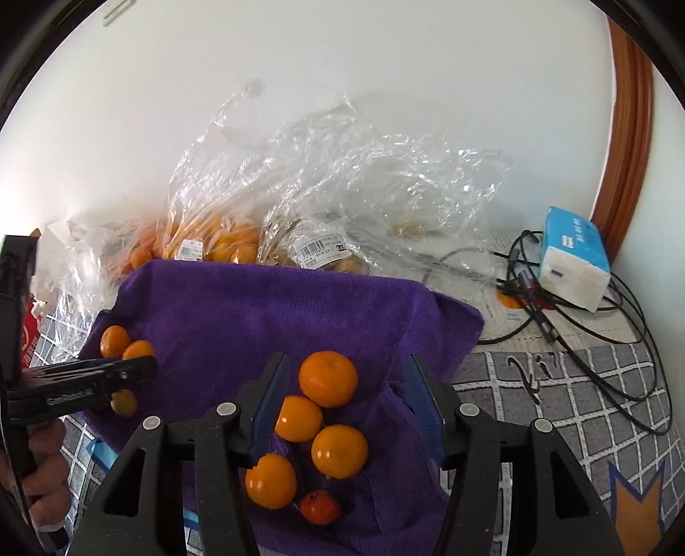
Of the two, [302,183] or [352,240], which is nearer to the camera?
[352,240]

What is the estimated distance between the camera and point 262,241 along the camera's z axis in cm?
29.5

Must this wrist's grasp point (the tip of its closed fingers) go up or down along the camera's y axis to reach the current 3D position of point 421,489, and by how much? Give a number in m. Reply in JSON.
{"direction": "down", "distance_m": 0.067}

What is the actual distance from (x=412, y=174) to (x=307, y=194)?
0.393 feet

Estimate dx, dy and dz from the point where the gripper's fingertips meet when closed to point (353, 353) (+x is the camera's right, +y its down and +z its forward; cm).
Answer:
(0.3, 1.2, 7.2)

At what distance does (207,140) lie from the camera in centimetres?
22.2

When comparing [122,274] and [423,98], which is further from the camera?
[122,274]

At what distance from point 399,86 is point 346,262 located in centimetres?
22.4

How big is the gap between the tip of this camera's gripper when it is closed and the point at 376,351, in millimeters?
75

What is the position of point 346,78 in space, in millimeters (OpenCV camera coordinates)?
(-3, -252, 237)

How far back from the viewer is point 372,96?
250 mm

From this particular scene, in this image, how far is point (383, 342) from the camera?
203 millimetres

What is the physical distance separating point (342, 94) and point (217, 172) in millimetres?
184

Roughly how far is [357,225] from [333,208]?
0.123 feet

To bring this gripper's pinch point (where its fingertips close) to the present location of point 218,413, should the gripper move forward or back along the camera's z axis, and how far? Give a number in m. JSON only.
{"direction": "back", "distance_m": 0.060}

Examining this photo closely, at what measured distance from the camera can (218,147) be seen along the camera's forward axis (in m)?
0.249

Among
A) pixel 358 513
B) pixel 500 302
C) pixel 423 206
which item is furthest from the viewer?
pixel 423 206

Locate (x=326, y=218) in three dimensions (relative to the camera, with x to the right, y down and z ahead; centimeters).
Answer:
(-2.3, -7.7, 26.9)

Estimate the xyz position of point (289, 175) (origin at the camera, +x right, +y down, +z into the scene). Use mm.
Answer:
(-70, -139, 288)

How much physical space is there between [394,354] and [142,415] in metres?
0.224

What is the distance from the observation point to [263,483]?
0.113 metres

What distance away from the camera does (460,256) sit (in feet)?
0.882

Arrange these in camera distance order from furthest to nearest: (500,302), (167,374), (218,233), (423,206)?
(218,233) → (423,206) → (500,302) → (167,374)

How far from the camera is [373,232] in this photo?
26.5cm

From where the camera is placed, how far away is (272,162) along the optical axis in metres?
0.281

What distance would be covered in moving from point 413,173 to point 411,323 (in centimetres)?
14.8

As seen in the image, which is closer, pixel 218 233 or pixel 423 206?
pixel 423 206
